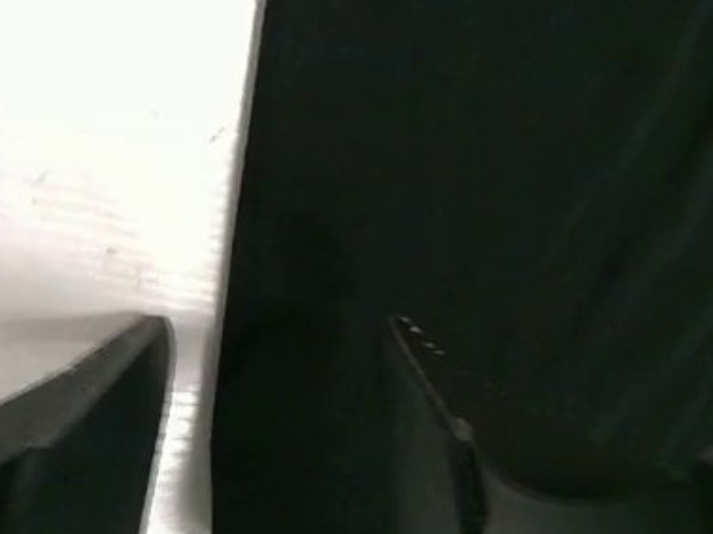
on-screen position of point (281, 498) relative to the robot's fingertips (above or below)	Below.
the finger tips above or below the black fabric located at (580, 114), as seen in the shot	Below.
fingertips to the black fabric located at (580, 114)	10 cm.
